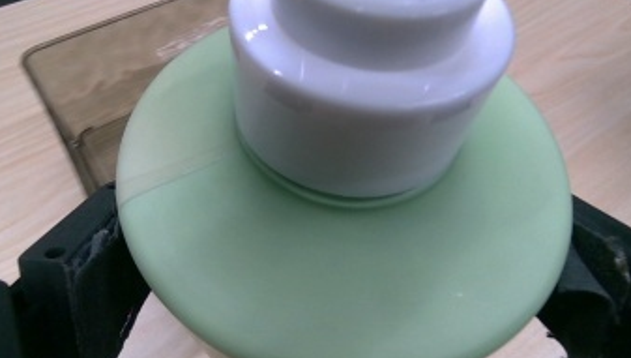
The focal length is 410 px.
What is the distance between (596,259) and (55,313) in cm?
8.4

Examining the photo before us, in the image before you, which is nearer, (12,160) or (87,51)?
(87,51)

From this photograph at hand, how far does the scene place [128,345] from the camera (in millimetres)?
217

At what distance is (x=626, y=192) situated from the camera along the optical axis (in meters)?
0.29

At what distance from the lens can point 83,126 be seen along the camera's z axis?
28.8 cm

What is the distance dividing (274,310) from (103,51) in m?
0.26

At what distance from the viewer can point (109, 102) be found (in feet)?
0.94

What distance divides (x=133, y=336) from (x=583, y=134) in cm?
34.4

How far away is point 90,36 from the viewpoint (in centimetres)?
24.3

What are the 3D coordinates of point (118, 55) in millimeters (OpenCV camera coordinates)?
(-133, -84, 265)

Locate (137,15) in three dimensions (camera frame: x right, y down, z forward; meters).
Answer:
(-0.115, -0.105, 0.253)

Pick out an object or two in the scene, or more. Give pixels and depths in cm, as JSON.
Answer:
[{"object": "bottle", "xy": [343, 259], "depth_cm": 5.6}]

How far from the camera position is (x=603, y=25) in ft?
1.32

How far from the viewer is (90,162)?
0.908 feet

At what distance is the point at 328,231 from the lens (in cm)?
5.8

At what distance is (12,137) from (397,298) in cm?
33.5

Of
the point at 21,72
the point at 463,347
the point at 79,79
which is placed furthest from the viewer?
the point at 21,72

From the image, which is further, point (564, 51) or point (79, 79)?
point (564, 51)
